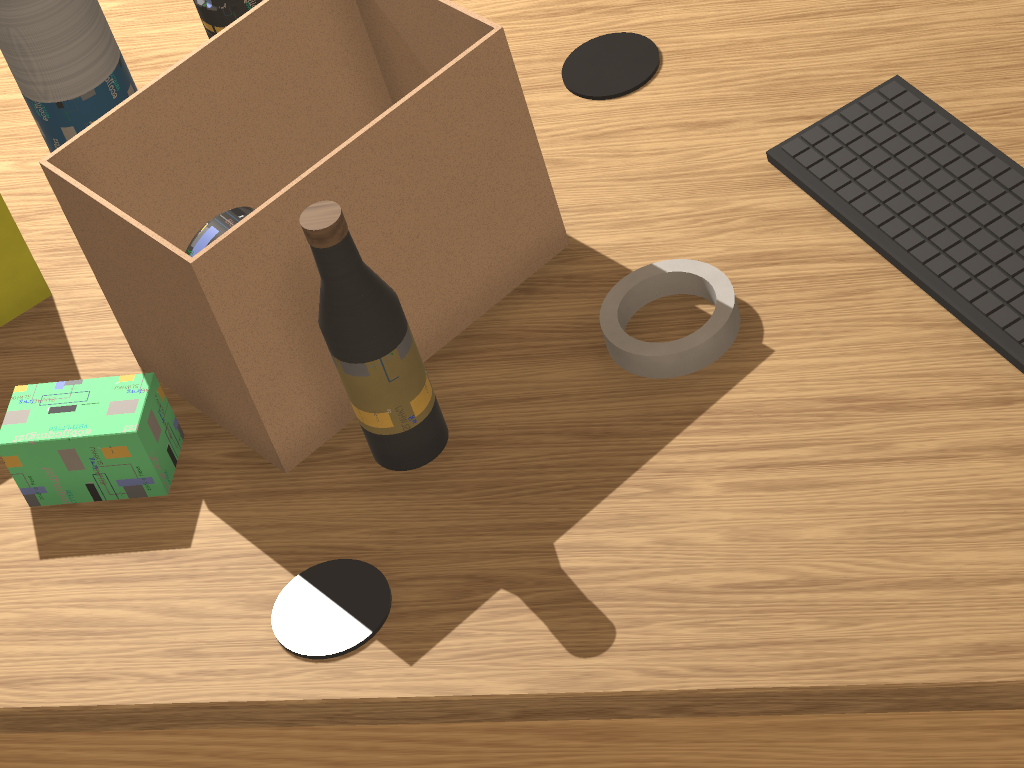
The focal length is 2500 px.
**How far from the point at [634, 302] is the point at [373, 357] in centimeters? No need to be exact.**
24 centimeters.

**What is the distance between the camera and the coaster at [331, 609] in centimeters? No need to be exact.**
177 centimeters.

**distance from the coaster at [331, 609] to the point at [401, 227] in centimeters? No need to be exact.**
29 centimeters.

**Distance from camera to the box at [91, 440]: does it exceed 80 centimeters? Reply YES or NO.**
YES.

